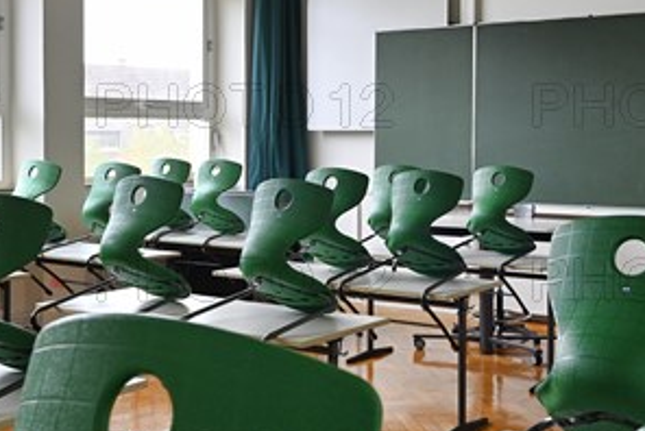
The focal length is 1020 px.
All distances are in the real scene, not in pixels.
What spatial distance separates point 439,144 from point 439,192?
3.70 metres

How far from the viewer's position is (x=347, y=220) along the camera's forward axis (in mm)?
8531

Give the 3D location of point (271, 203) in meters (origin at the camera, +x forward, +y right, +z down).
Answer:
(3.69, -0.18, -0.04)

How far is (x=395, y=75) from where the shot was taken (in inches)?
324

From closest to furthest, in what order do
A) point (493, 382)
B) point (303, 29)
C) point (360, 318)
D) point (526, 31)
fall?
point (360, 318) → point (493, 382) → point (526, 31) → point (303, 29)

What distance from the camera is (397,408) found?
199 inches

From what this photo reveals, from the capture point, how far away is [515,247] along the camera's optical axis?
5.21 metres

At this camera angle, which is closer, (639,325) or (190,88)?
(639,325)

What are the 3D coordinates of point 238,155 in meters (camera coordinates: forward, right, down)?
(8.71, -0.72, -0.51)

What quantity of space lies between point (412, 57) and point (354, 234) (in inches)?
60.6

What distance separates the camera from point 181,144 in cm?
851

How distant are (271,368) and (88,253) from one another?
181 inches

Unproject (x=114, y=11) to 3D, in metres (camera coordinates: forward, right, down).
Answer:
(7.79, -1.60, -1.57)

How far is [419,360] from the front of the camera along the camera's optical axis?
617 cm

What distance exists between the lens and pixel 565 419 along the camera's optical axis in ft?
6.03

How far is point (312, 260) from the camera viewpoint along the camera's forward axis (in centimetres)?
465

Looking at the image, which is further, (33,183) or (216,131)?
(216,131)

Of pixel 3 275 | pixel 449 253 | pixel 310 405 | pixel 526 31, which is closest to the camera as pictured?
pixel 310 405

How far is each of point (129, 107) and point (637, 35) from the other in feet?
12.5

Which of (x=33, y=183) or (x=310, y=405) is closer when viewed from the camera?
(x=310, y=405)

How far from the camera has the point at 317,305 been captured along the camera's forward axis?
370 centimetres

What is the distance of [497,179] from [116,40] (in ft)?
12.0

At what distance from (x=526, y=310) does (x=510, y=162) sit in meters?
1.15
